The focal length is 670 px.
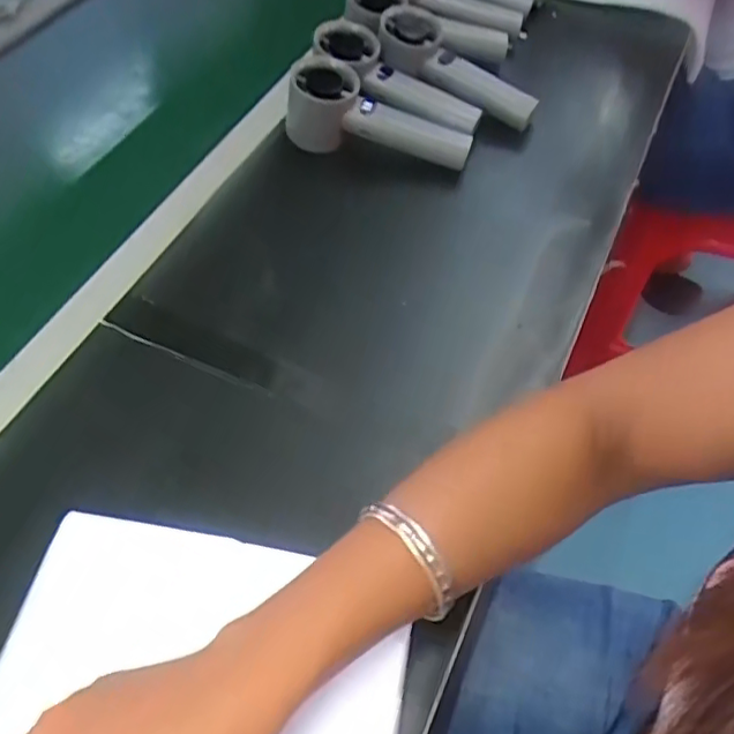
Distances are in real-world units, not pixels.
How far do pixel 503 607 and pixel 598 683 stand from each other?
0.08 m

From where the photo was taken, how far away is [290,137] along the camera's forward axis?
22.97 inches

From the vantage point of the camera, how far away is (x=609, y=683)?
450 mm

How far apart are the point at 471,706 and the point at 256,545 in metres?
0.19

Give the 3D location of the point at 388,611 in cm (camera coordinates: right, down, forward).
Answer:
(0.9, 10.8, 29.5)

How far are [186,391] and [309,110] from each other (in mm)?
262

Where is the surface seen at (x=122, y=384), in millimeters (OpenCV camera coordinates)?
(-162, 12, 444)

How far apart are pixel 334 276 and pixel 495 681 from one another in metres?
0.30

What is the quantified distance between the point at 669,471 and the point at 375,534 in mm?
142

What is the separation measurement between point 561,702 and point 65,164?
62.0 centimetres

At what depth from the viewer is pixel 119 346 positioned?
0.46 meters

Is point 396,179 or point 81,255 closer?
point 396,179

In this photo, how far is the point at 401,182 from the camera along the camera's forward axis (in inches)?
22.77

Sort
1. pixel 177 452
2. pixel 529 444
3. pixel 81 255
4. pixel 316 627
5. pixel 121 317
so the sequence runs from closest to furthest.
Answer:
pixel 316 627 < pixel 529 444 < pixel 177 452 < pixel 121 317 < pixel 81 255

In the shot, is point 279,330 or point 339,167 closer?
point 279,330

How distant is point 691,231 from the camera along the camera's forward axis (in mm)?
938

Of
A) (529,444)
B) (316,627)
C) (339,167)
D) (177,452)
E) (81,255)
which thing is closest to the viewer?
(316,627)

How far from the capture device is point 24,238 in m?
0.65

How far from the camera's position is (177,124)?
614 mm

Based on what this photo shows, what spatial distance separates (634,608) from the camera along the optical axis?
495 mm

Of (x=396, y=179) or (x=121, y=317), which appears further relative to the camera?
(x=396, y=179)

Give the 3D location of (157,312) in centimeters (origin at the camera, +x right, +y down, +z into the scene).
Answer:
(-15.0, -3.9, 47.8)

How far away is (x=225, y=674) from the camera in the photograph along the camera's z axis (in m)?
0.28
